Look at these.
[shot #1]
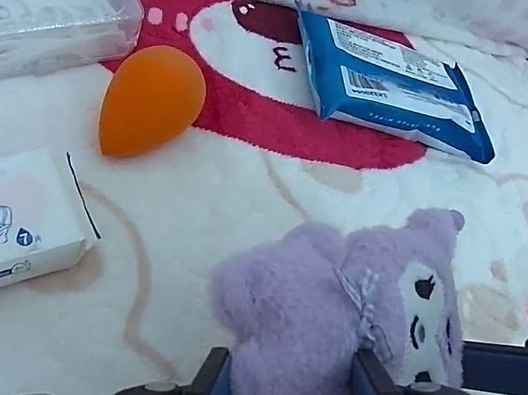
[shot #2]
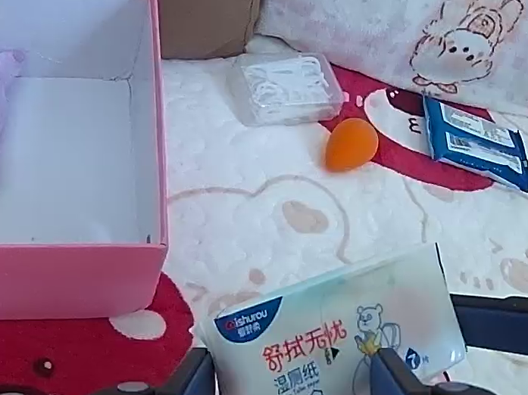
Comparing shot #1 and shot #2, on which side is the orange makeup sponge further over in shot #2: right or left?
right

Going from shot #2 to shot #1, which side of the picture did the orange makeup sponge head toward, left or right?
left

